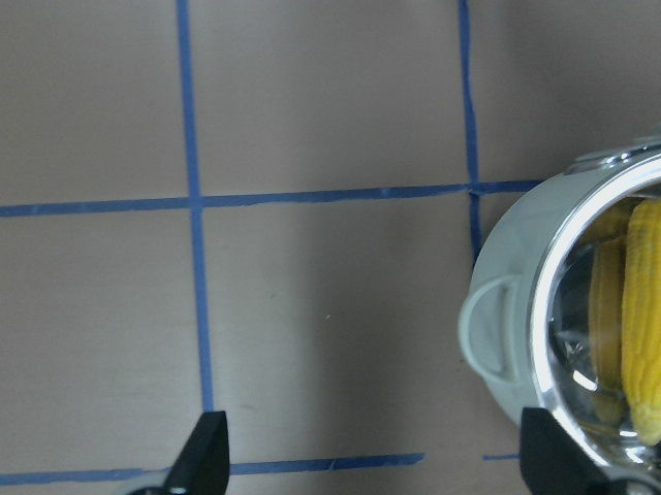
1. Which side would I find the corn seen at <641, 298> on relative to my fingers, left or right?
right
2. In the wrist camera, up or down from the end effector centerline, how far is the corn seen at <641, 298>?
0.002 meters up
